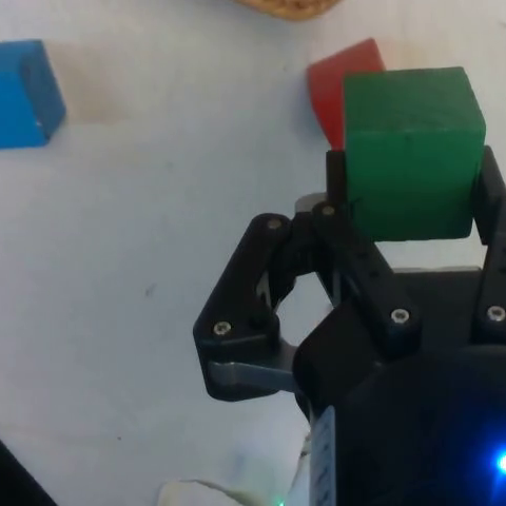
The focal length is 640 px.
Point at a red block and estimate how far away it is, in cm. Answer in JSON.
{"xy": [324, 91], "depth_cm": 39.2}
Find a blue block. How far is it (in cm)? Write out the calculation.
Position in the image: (19, 93)
Edges: (24, 41), (24, 147)
Size in the image = 147 − 41 = 106 px
Actual size ≈ 6.6 cm
Depth = focal length × actual size ÷ size in the image = 640 × 6.6 ÷ 106 = 39.8 cm
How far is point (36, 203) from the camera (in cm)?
48.8
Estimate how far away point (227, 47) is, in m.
0.42
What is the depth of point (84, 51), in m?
0.42
